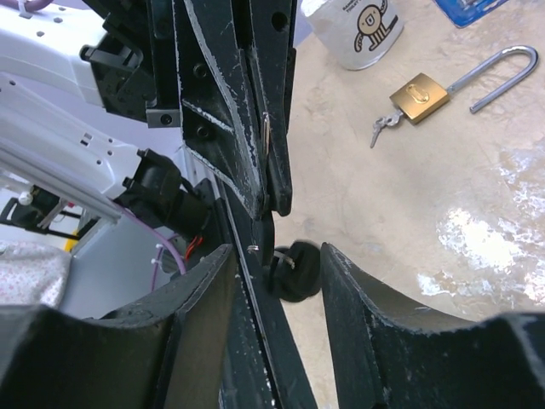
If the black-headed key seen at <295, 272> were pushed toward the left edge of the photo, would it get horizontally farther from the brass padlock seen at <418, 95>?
Yes
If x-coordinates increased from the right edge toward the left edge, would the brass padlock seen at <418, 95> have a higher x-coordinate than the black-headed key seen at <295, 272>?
No
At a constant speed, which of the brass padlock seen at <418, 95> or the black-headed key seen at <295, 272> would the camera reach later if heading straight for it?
The brass padlock
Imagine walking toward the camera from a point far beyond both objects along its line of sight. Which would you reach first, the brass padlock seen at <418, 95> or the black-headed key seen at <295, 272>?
The brass padlock
